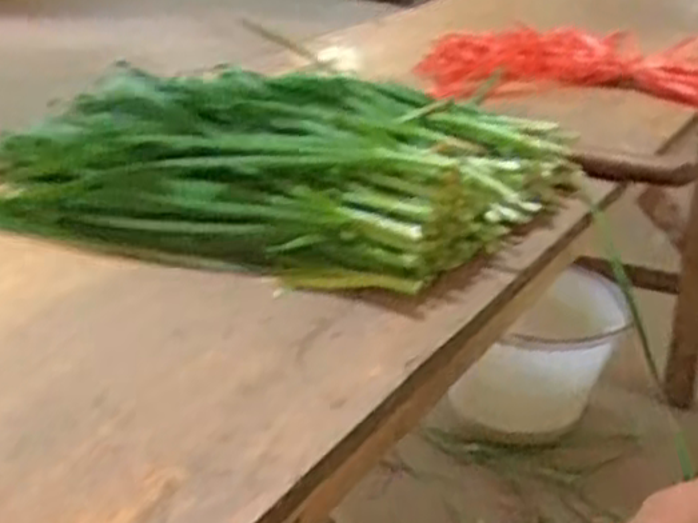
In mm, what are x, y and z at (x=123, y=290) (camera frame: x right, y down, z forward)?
(-138, 18, 559)

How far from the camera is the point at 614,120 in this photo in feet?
3.055

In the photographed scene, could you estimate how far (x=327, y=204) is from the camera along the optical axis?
57.5 centimetres

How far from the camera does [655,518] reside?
0.395m

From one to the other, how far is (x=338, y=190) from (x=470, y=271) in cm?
9.8

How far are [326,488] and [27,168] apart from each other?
380 millimetres

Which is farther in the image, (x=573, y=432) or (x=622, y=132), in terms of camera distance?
(x=573, y=432)

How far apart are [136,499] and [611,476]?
3.883 ft

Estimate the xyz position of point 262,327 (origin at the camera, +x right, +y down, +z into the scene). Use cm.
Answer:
(-5.0, 3.8, 52.6)

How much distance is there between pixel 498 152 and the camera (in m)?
0.653

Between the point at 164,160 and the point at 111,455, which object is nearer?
the point at 111,455

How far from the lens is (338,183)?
58.1 cm

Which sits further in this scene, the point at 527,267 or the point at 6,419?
the point at 527,267

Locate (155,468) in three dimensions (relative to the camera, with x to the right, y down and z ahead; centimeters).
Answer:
(-8.8, 9.4, 41.6)

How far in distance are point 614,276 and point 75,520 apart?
45.10 inches

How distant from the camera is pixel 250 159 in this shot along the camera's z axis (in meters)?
0.606

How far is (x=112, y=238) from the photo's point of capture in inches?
23.83

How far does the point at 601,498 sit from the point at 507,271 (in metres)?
0.938

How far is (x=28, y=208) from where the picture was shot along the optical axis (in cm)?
63.8

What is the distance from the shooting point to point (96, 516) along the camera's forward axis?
38.9 cm

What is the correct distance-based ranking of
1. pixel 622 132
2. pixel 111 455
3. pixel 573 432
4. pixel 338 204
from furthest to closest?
pixel 573 432
pixel 622 132
pixel 338 204
pixel 111 455

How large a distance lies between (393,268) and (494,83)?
454 millimetres

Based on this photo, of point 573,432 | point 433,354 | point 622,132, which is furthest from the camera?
point 573,432
